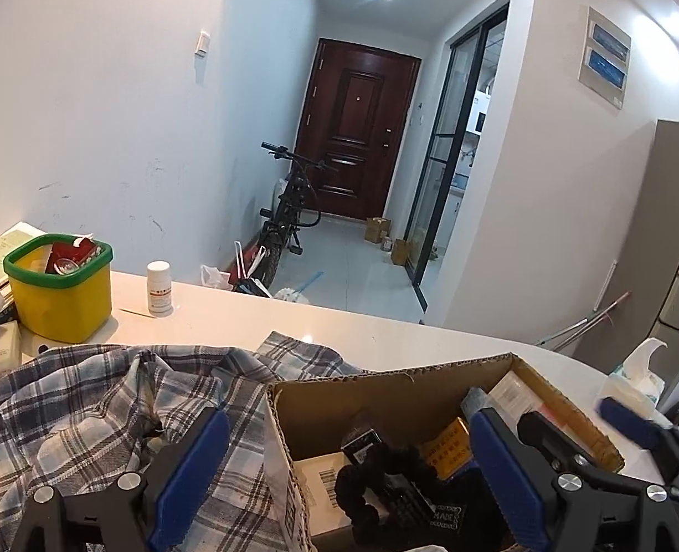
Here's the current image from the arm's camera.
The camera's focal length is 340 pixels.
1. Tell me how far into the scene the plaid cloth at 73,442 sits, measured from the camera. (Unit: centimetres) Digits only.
16.4
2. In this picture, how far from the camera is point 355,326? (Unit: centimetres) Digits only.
44.8
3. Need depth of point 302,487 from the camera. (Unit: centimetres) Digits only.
16.3
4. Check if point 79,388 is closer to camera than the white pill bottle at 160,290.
yep
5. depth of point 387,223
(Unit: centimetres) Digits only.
348.6
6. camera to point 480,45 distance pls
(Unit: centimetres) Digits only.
192.6
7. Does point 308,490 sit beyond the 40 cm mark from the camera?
nope
